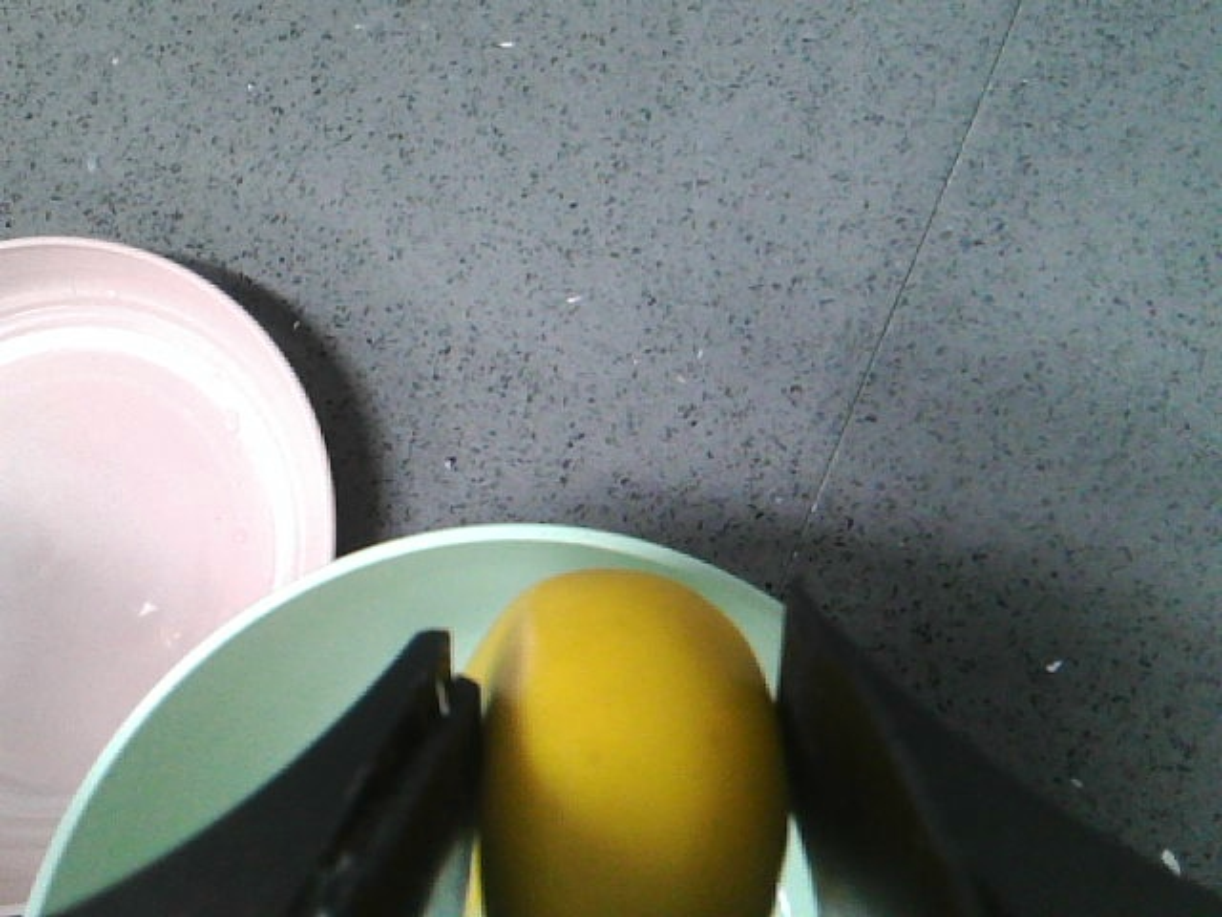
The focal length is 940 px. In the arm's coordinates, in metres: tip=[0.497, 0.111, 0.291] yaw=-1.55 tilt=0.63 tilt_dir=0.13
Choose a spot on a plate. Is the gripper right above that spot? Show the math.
Plate: pixel (167, 476)
Going straight down, the gripper lands at: (628, 694)
Error right in the picture ≈ -0.159 m
Error up in the picture ≈ 0.070 m
Picture right, in the arm's axes = (cos(yaw), sin(yaw)) = (cos(-1.55), sin(-1.55)) = (0.021, -1.000)
Picture up, in the arm's axes = (-sin(yaw), cos(yaw)) = (1.000, 0.021)
Move = error right × picture right + error up × picture up = -0.159 × (0.021, -1.000) + 0.070 × (1.000, 0.021) = (0.067, 0.160) m
New position = tip + move = (0.497, 0.111) + (0.067, 0.160) = (0.564, 0.271) m
Length of the move = √(0.067² + 0.160²) = 0.173 m
Lined up (within 0.02 m)? 0.173 ≥ 0.02, so no
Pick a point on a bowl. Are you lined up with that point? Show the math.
Bowl: pixel (260, 688)
Going straight down, the gripper lands at: (628, 694)
Error right in the picture ≈ -0.090 m
Error up in the picture ≈ 0.003 m
Picture right, in the arm's axes = (cos(yaw), sin(yaw)) = (cos(-1.55), sin(-1.55)) = (0.021, -1.000)
Picture up, in the arm's axes = (-sin(yaw), cos(yaw)) = (1.000, 0.021)
Move = error right × picture right + error up × picture up = -0.090 × (0.021, -1.000) + 0.003 × (1.000, 0.021) = (0.001, 0.090) m
New position = tip + move = (0.497, 0.111) + (0.001, 0.090) = (0.498, 0.201) m
Length of the move = √(0.001² + 0.090²) = 0.090 m
Lined up (within 0.02 m)? 0.090 ≥ 0.02, so no
